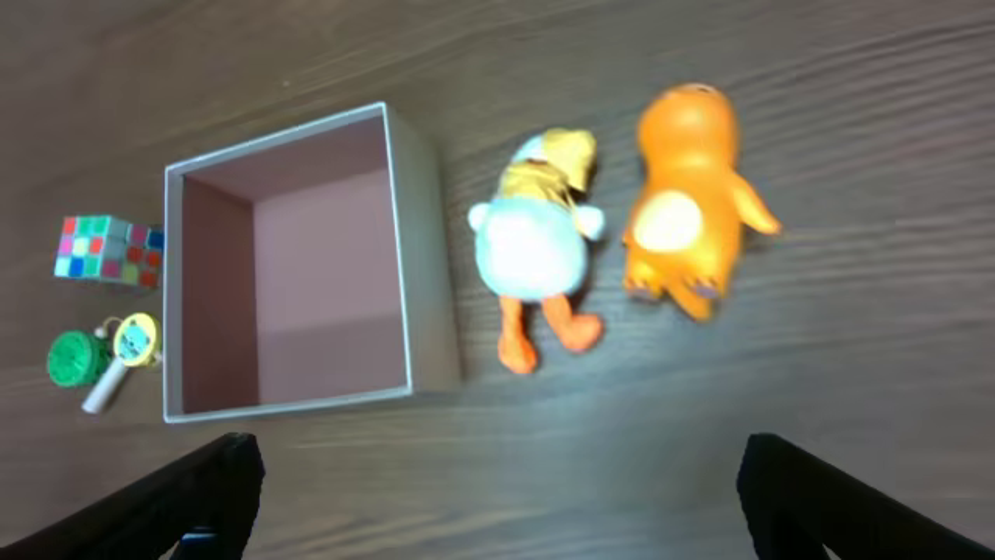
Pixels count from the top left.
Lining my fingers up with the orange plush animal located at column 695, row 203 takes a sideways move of 0.115 m to the right.
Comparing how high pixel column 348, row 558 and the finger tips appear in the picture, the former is lower.
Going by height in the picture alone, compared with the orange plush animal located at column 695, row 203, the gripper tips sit lower.
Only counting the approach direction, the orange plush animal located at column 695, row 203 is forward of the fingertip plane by 0.209 m.
